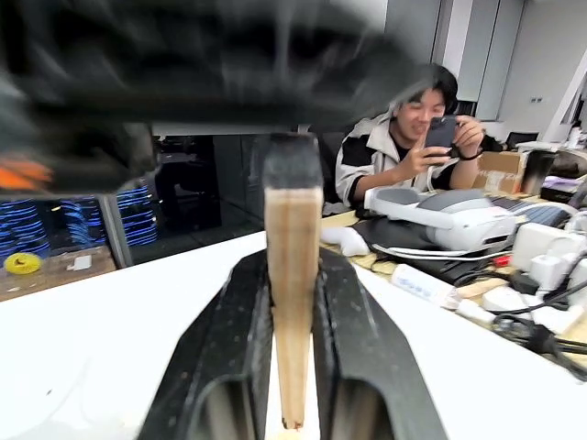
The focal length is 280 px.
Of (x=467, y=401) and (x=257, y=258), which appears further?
(x=467, y=401)

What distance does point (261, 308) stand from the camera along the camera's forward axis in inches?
2.60

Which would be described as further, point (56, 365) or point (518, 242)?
point (518, 242)

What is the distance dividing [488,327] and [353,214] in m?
0.532

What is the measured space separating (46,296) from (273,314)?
50.8cm

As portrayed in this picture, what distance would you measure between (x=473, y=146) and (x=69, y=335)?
1032 millimetres

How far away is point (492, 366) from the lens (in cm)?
31.7

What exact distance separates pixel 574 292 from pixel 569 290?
0.122 feet

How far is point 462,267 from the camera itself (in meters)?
0.500

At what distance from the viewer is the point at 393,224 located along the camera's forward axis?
0.682 meters

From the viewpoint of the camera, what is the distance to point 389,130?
957 mm

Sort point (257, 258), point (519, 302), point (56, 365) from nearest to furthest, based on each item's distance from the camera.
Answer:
point (257, 258), point (56, 365), point (519, 302)

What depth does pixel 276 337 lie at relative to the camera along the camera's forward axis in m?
0.086

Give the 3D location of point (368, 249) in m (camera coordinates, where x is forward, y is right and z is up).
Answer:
(0.557, 0.151, -0.026)

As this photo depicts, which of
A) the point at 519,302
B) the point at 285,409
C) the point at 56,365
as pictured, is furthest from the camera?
the point at 519,302

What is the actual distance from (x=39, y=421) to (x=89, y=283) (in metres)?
0.251

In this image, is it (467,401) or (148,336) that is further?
(148,336)

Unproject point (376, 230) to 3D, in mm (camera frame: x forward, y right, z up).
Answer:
(645, 194, 15)

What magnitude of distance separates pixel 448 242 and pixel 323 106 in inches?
20.93

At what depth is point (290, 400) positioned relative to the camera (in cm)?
10.7

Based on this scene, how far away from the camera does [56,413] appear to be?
10.10 inches

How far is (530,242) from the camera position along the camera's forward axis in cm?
45.7

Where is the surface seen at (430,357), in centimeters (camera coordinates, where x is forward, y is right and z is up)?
(32.9, 16.2, -14.2)
